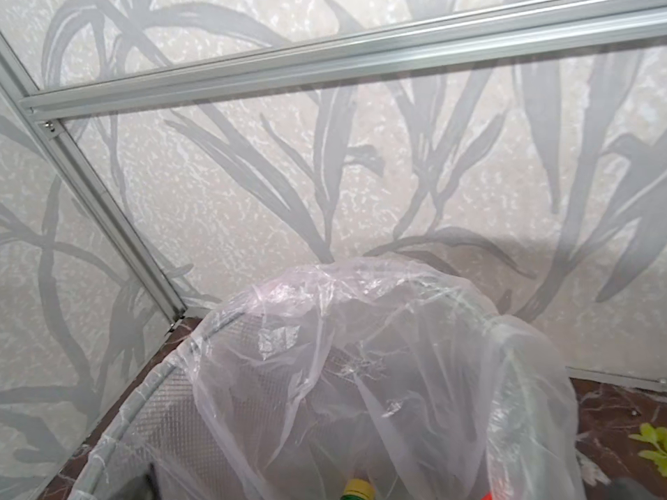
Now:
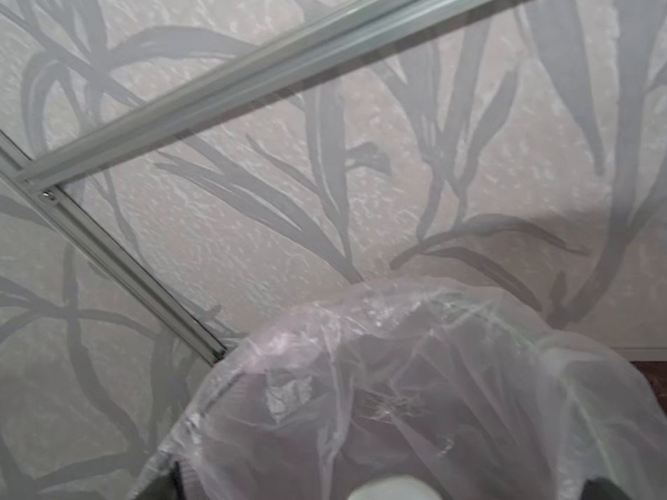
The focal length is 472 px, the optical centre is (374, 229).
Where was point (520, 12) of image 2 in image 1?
[516, 70]
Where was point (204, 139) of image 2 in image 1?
[219, 109]
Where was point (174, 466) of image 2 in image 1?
[173, 377]
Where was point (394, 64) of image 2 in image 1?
[406, 86]
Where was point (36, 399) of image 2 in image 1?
[0, 317]
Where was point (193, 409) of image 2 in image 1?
[198, 333]
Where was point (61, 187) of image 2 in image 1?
[63, 122]
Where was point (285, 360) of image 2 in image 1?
[281, 309]
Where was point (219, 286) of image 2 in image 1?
[196, 246]
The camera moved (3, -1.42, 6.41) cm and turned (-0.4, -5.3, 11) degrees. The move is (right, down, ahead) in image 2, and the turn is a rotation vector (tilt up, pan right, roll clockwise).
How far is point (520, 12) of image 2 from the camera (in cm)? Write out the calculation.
Same point in image 1: (516, 70)
Lens distortion: small, but non-square pixels can throw off triangulation
Depth ≈ 32.1 cm
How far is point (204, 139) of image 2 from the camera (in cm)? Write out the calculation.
Same point in image 1: (219, 109)
Lens distortion: small, but non-square pixels can throw off triangulation
Depth ≈ 51.1 cm
